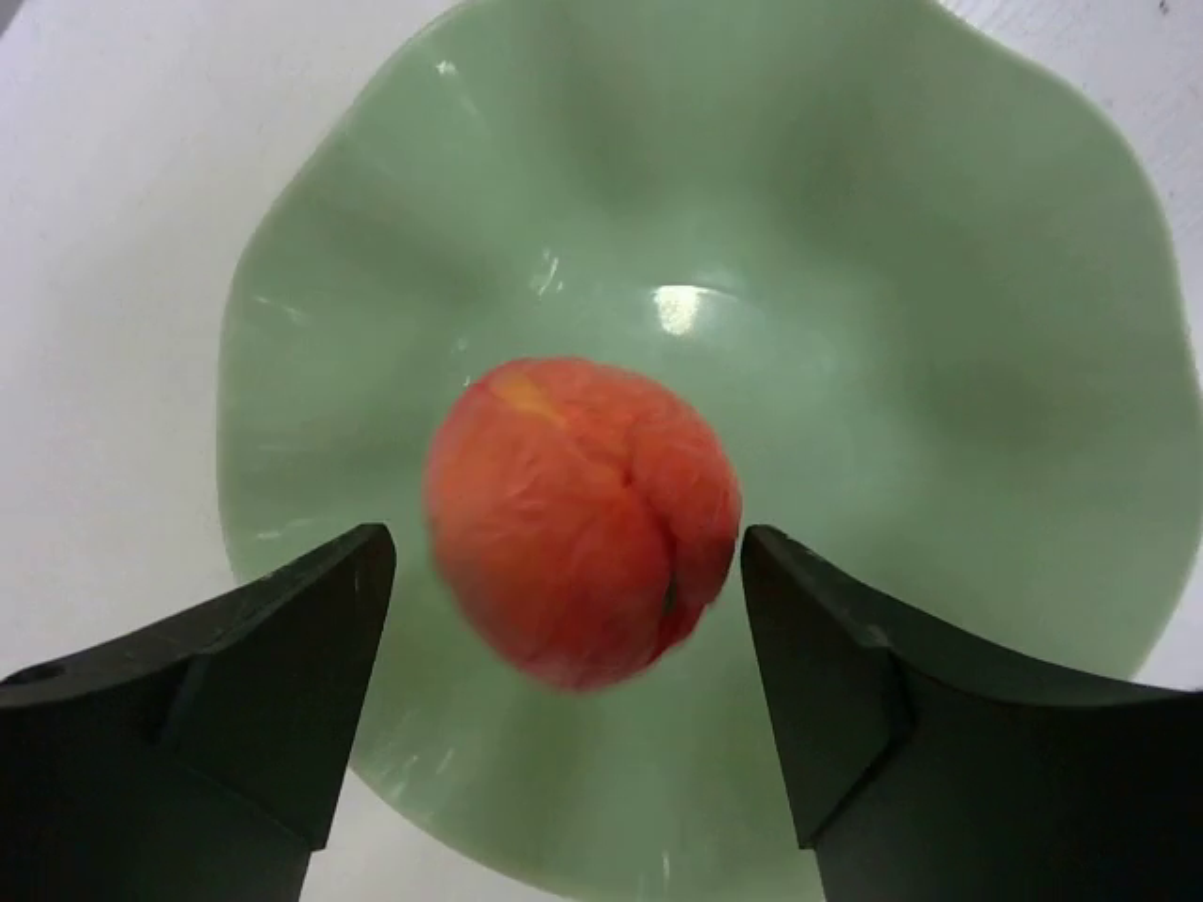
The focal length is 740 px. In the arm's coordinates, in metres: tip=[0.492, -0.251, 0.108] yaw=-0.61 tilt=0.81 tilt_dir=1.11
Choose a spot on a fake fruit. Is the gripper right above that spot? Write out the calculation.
Fake fruit: at (583, 489)
Spot straight below the gripper: (564, 543)
Error right in the image ≈ 0.007 m
Error up in the image ≈ 0.014 m
Image right, in the arm's axes = (cos(yaw), sin(yaw)) = (cos(-0.61), sin(-0.61)) = (0.820, -0.573)
Image up, in the arm's axes = (-sin(yaw), cos(yaw)) = (0.573, 0.820)
Move = error right × image right + error up × image up = 0.007 × (0.820, -0.573) + 0.014 × (0.573, 0.820) = (0.014, 0.007) m
New position = tip + move = (0.492, -0.251) + (0.014, 0.007) = (0.506, -0.244) m
Distance to move = √(0.014² + 0.007²) = 0.016 m
Lined up (within 0.02 m)? 0.016 < 0.02, so yes
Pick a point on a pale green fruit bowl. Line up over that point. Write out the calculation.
Pale green fruit bowl: at (824, 215)
Spot straight below the gripper: (564, 543)
Error right in the image ≈ 0.059 m
Error up in the image ≈ 0.078 m
Image right, in the arm's axes = (cos(yaw), sin(yaw)) = (cos(-0.61), sin(-0.61)) = (0.820, -0.573)
Image up, in the arm's axes = (-sin(yaw), cos(yaw)) = (0.573, 0.820)
Move = error right × image right + error up × image up = 0.059 × (0.820, -0.573) + 0.078 × (0.573, 0.820) = (0.093, 0.030) m
New position = tip + move = (0.492, -0.251) + (0.093, 0.030) = (0.585, -0.221) m
Distance to move = √(0.093² + 0.030²) = 0.098 m
Lined up already (within 0.02 m)? 0.098 ≥ 0.02, so no
